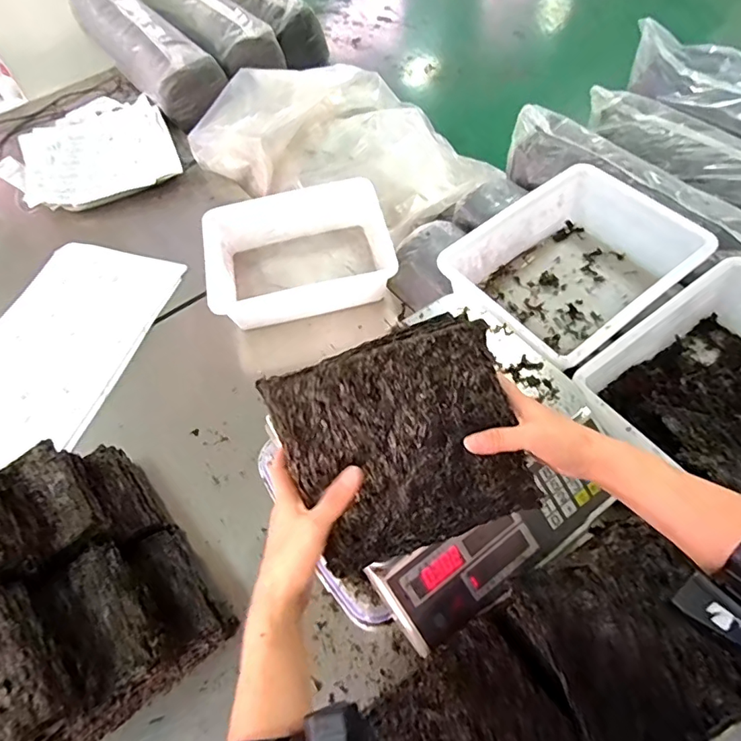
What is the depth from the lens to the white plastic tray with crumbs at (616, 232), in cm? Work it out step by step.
Edge pixels: (439, 267), (718, 242)
Actual span across the view ≈ 46.9 cm
Span in pixels = √((718 - 439)² + (267 - 242)²) = 280 px
Focal length ≈ 510 px
Distance = focal length × actual span / span in pixels = 510 × 46.9 / 280 = 85.4 cm
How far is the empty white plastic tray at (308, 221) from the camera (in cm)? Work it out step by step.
Edge pixels: (205, 284), (393, 242)
Actual span across the view ≈ 40.1 cm
Span in pixels = √((393 - 205)² + (284 - 242)²) = 193 px
Distance = focal length × actual span / span in pixels = 510 × 40.1 / 193 = 106.0 cm
